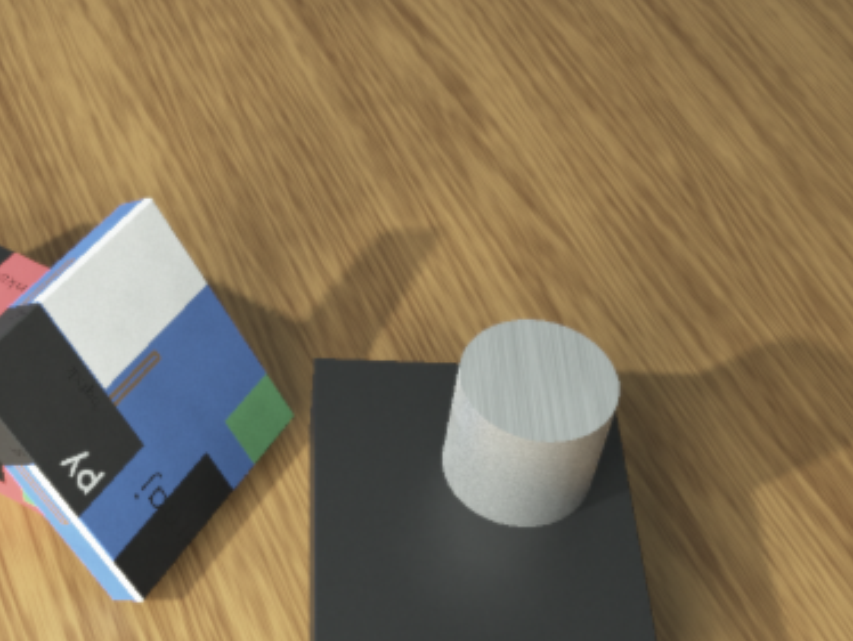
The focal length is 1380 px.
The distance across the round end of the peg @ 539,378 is 1.6 inches.
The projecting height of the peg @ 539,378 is 1.4 inches.
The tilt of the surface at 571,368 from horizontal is 0°.
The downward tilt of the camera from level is 46°.
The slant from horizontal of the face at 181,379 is 52°.
